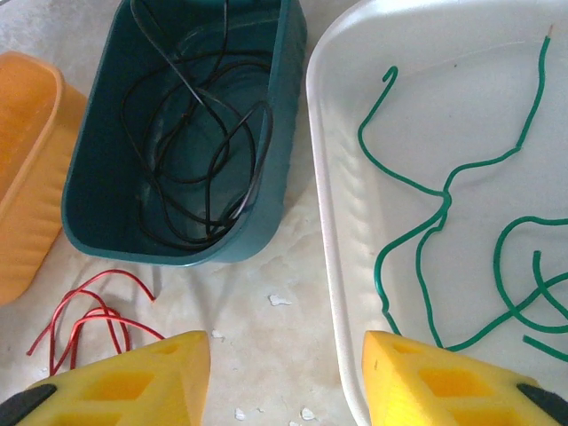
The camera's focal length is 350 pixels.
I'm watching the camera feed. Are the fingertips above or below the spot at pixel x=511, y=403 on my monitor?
Above.
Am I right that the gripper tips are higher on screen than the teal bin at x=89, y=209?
No.
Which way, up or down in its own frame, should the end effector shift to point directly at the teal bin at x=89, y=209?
Down.
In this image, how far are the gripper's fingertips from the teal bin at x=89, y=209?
About 22.6 cm.
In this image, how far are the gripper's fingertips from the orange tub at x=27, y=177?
About 29.7 cm.
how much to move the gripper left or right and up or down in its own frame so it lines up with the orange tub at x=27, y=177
21.4 cm to the left; 2.3 cm down.
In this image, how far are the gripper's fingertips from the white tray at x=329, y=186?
About 10.1 cm.
